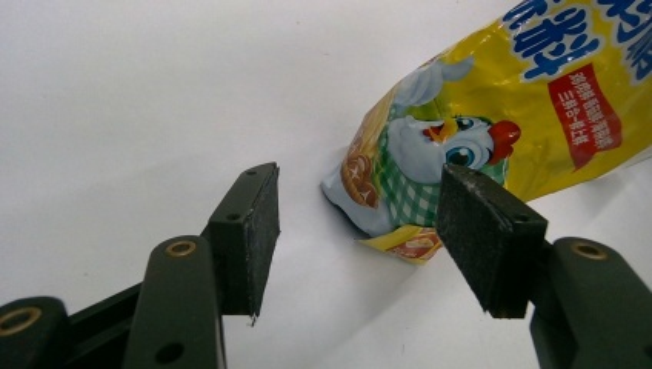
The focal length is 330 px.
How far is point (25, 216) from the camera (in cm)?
13.3
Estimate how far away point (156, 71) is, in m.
0.184
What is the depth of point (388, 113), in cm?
15.5
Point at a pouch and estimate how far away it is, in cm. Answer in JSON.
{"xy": [491, 99], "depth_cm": 12.2}
